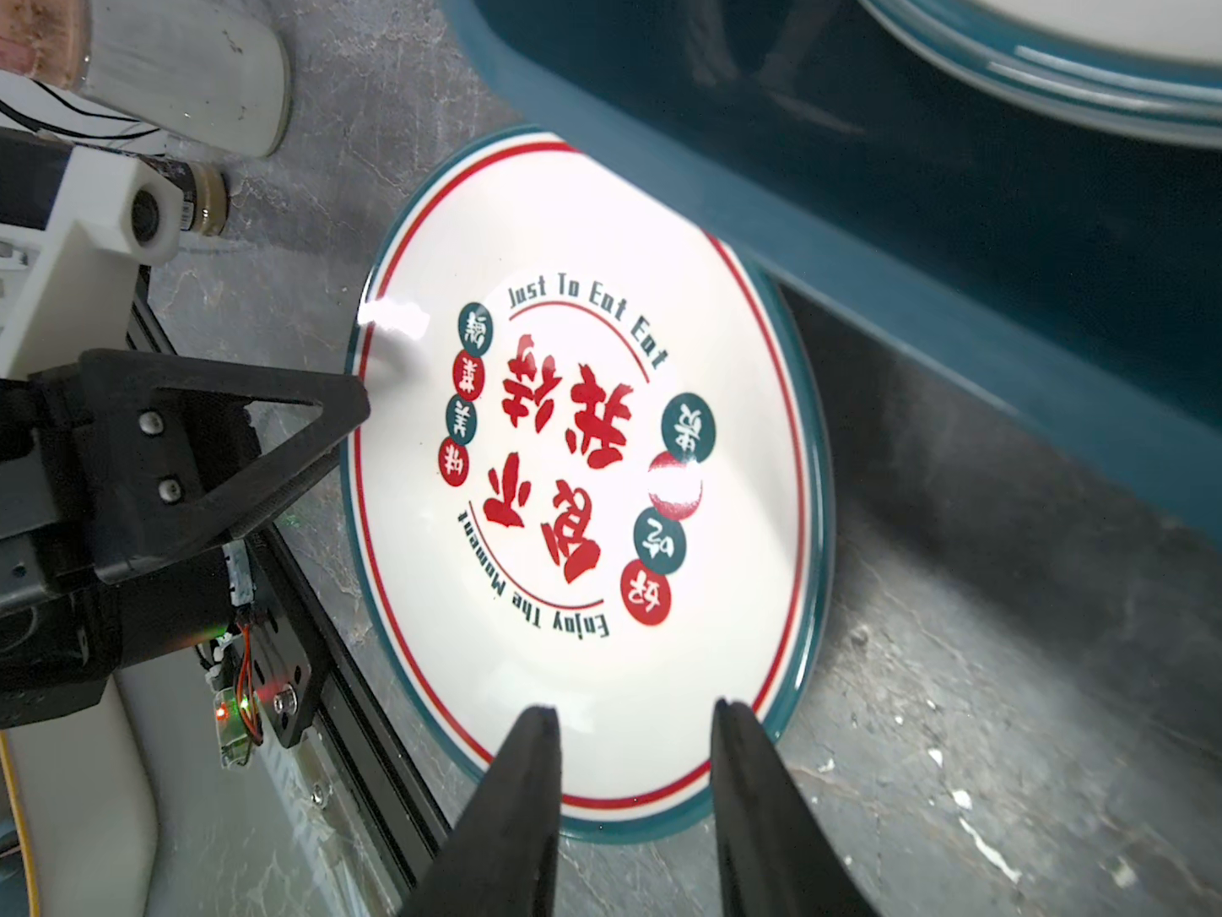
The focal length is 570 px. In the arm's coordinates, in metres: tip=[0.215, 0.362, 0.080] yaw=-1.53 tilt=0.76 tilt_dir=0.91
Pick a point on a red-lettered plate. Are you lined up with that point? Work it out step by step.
Red-lettered plate: pixel (591, 461)
Where the gripper would land if it went straight down: (757, 624)
Offset right in the picture ≈ -0.059 m
Offset up in the picture ≈ 0.033 m
Picture right, in the arm's axes = (cos(yaw), sin(yaw)) = (cos(-1.53), sin(-1.53)) = (0.041, -0.999)
Picture up, in the arm's axes = (-sin(yaw), cos(yaw)) = (0.999, 0.041)
Move = offset right × picture right + offset up × picture up = -0.059 × (0.041, -0.999) + 0.033 × (0.999, 0.041) = (0.031, 0.060) m
Goal = tip + move = (0.215, 0.362) + (0.031, 0.060) = (0.246, 0.422) m
Length of the move = √(0.031² + 0.060²) = 0.068 m
Lined up (within 0.02 m)? 0.068 ≥ 0.02, so no
